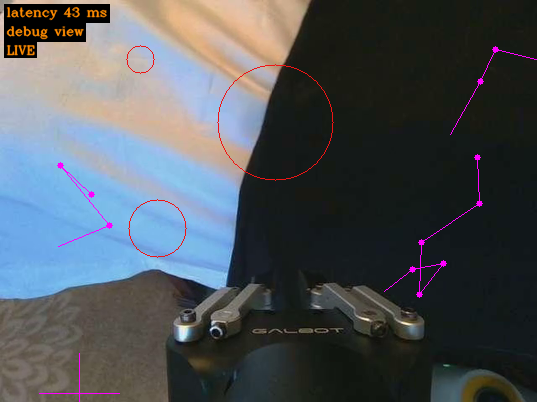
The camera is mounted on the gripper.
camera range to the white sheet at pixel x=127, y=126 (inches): 10.2
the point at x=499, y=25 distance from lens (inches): 12.1
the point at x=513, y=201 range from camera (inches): 10.5
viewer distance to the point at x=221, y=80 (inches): 10.6
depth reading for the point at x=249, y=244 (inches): 10.4
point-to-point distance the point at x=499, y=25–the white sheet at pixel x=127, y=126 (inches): 13.6
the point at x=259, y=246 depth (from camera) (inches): 10.3
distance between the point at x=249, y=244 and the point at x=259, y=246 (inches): 0.4
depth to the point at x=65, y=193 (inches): 10.6
